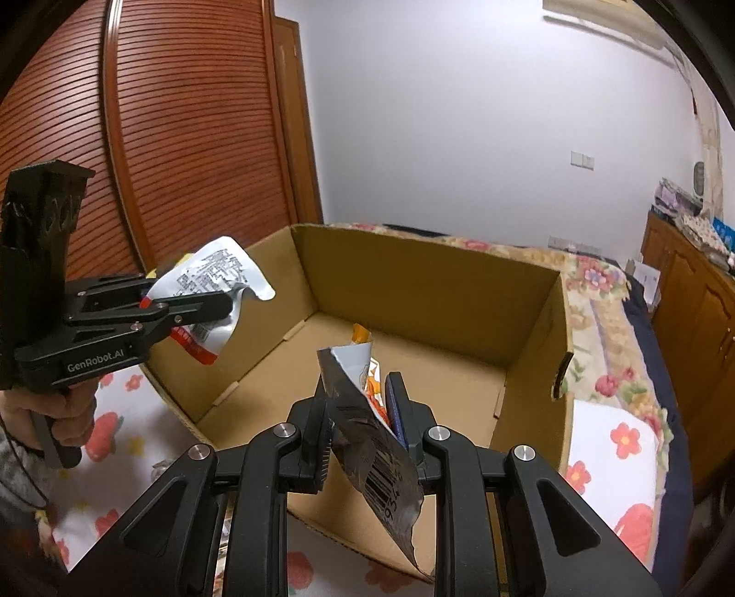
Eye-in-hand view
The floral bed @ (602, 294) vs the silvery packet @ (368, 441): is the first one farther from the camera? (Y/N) Y.
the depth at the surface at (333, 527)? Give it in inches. 6.4 inches.
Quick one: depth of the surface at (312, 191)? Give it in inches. 82.7 inches.
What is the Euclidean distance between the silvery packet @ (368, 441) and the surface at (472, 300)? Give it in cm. 21.5 centimeters.
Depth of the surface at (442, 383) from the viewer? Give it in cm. 27.1 centimeters.
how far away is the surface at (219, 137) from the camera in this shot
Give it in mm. 773 millimeters.
